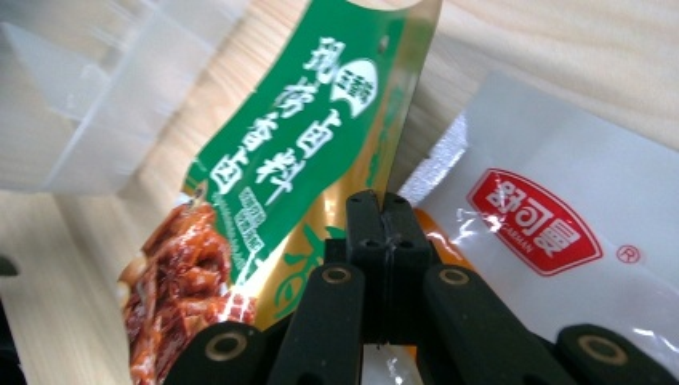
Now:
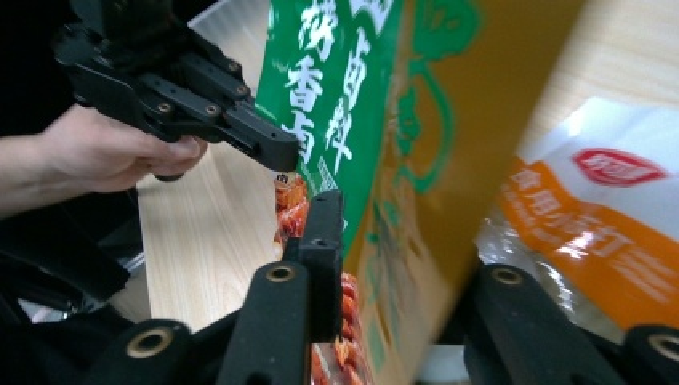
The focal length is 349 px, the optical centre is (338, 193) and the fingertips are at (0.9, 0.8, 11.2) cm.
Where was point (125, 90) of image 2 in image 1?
out of view
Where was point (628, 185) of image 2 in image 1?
[547, 272]
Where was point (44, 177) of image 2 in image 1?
out of view
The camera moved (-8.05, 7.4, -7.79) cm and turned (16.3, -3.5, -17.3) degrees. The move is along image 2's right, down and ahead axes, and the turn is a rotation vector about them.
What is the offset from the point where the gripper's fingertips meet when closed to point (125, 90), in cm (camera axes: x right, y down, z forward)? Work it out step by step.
Match in image 1: out of view, so can't triangulate
Estimated depth ≈ 17.5 cm
Right of the camera = (x - centre x) × depth / focal length = (125 - 338) × 17.5 / 349 = -10.7 cm
Down from the camera = (y - centre y) × depth / focal length = (90 - 193) × 17.5 / 349 = -5.2 cm
From the fingertips = (right, down, depth) - fingertips = (-10.7, -5.2, 17.5) - (0.9, 0.8, 11.2) = (-11.6, -6.0, 6.3) cm
Is that point where the fingertips would close? no
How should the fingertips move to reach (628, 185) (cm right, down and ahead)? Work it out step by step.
Match in image 1: (547, 272)
Lens distortion: small
Corrected for the turn = (547, 272) rotated by (-16.3, 3.5, 17.3) degrees = (555, 469)
Disparity in y = 469 - 185 = 284 px
Pixels from centre = 469 - 193 = 276 px
Depth = (focal length × move down - pixels from centre × move ahead) / disparity = (349 × 7.4 - 276 × (-7.79)) / 284 = (2582.6 - (-2150.04)) / 284 = 4732.64 / 284 = 16.7 cm
Right of the camera ≈ 14.1 cm
Down from the camera ≈ -0.4 cm
From the fingertips = (right, down, depth) - fingertips = (14.1, -0.4, 16.7) - (0.9, 0.8, 11.2) = (13.2, -1.2, 5.5) cm
Is that point where the fingertips would close? no
